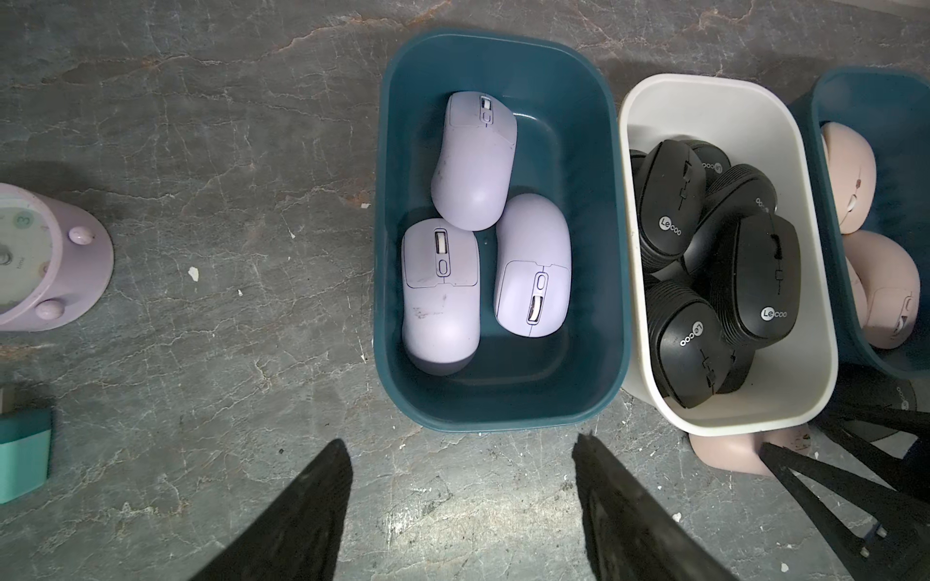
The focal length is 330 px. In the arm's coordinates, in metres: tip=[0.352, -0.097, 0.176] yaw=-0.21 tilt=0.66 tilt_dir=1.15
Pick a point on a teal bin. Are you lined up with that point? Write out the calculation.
Teal bin: at (550, 380)
Going straight down, the gripper lands at: (432, 390)
Gap right in the image ≈ 0.093 m
Gap up in the image ≈ 0.004 m
Image right, in the arm's axes = (cos(yaw), sin(yaw)) = (cos(-0.21), sin(-0.21)) = (0.978, -0.208)
Image up, in the arm's axes = (-sin(yaw), cos(yaw)) = (0.208, 0.978)
Move = gap right × image right + gap up × image up = 0.093 × (0.978, -0.208) + 0.004 × (0.208, 0.978) = (0.092, -0.015) m
New position = tip + move = (0.352, -0.097) + (0.092, -0.015) = (0.444, -0.112) m
Length of the move = √(0.092² + (-0.015)²) = 0.093 m
Lined up (within 0.02 m)? 0.093 ≥ 0.02, so no
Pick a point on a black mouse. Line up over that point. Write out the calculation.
Black mouse: at (670, 176)
Going straight down, the gripper lands at: (432, 390)
Gap right in the image ≈ 0.172 m
Gap up in the image ≈ 0.145 m
Image right, in the arm's axes = (cos(yaw), sin(yaw)) = (cos(-0.21), sin(-0.21)) = (0.978, -0.208)
Image up, in the arm's axes = (-sin(yaw), cos(yaw)) = (0.208, 0.978)
Move = gap right × image right + gap up × image up = 0.172 × (0.978, -0.208) + 0.145 × (0.208, 0.978) = (0.198, 0.106) m
New position = tip + move = (0.352, -0.097) + (0.198, 0.106) = (0.550, 0.009) m
Length of the move = √(0.198² + 0.106²) = 0.225 m
Lined up already (within 0.02 m)? 0.225 ≥ 0.02, so no
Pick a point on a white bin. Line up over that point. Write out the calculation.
White bin: at (724, 112)
Going straight down, the gripper lands at: (432, 390)
Gap right in the image ≈ 0.243 m
Gap up in the image ≈ 0.211 m
Image right, in the arm's axes = (cos(yaw), sin(yaw)) = (cos(-0.21), sin(-0.21)) = (0.978, -0.208)
Image up, in the arm's axes = (-sin(yaw), cos(yaw)) = (0.208, 0.978)
Move = gap right × image right + gap up × image up = 0.243 × (0.978, -0.208) + 0.211 × (0.208, 0.978) = (0.282, 0.156) m
New position = tip + move = (0.352, -0.097) + (0.282, 0.156) = (0.634, 0.059) m
Length of the move = √(0.282² + 0.156²) = 0.322 m
Lined up already (within 0.02 m)? 0.322 ≥ 0.02, so no
